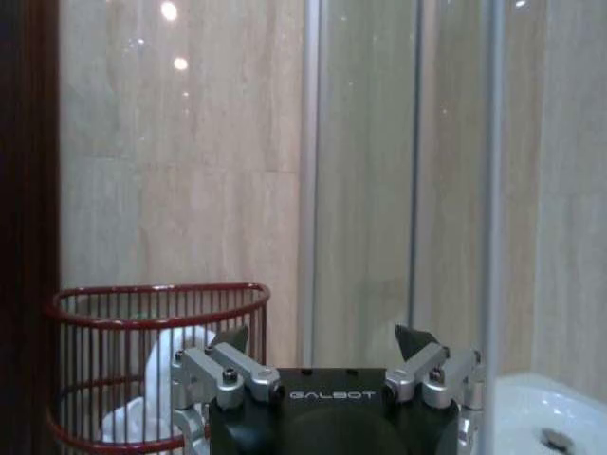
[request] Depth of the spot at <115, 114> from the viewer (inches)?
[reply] 24.8
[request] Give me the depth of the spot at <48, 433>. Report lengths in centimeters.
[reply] 58.8
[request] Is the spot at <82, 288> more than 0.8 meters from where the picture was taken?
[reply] nope
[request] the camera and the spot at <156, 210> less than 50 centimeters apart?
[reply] nope
